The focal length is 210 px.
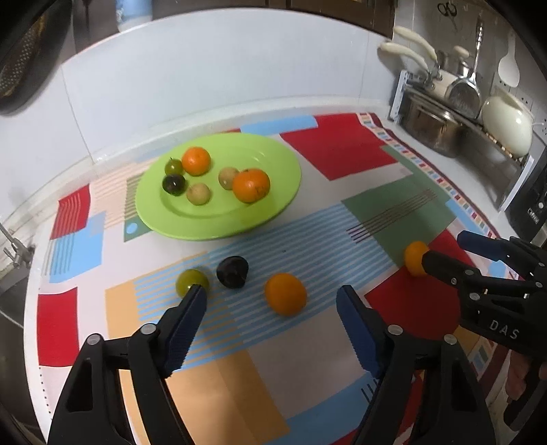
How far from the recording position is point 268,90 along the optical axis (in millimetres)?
322

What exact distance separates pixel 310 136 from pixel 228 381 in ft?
1.242

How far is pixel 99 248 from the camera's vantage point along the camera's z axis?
0.653ft

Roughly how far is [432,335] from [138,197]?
0.363m

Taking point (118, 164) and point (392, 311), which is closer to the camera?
point (392, 311)

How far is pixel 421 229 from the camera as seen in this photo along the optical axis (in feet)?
0.727

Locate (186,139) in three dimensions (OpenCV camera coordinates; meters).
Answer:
(-0.143, -0.158, 0.311)

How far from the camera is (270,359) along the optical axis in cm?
14.0

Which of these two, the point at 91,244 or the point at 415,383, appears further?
the point at 91,244

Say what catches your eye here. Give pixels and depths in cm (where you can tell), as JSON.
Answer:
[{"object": "dark fruit", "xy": [232, 271], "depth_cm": 16.6}, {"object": "green fruit", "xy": [190, 280]}, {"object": "cream kettle", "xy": [505, 126]}, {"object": "lime-green plate", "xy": [273, 212], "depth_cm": 20.9}]

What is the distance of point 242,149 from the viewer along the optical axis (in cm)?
30.2

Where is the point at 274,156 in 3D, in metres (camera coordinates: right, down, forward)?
(0.005, -0.106, 0.281)

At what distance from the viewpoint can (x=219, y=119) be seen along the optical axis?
12.43 inches

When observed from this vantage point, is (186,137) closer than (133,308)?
No

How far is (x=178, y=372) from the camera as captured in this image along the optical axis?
0.128m

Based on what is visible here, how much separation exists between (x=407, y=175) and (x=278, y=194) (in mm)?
242

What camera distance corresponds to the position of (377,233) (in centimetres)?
21.6

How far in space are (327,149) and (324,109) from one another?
13.3 cm
